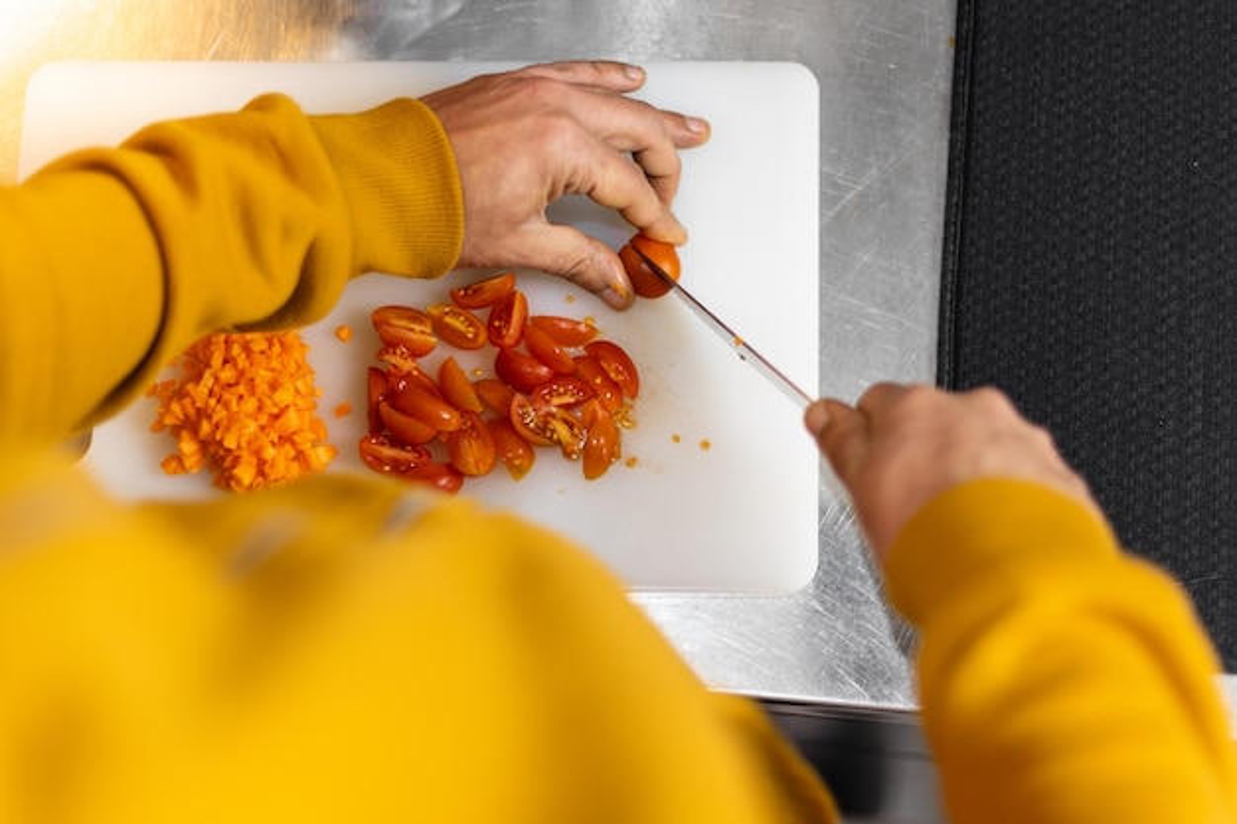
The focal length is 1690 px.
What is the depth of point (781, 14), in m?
0.969
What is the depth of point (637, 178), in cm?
86.9
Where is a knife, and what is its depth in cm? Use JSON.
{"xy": [734, 340], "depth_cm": 90.4}
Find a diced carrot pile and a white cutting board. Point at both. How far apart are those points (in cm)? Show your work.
Diced carrot pile: pixel (244, 412), depth ≈ 85.1 cm
White cutting board: pixel (672, 348), depth ≈ 90.8 cm
Offset across the image ≈ 22.1 cm
Depth offset = 90.8 - 85.1 = 5.7 cm
Total distance = sqrt(offset across the image^2 + depth offset^2) = sqrt(22.1^2 + 5.7^2) = 22.8 cm
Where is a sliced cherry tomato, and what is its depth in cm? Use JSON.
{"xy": [599, 439], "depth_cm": 89.0}
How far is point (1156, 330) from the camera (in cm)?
93.0
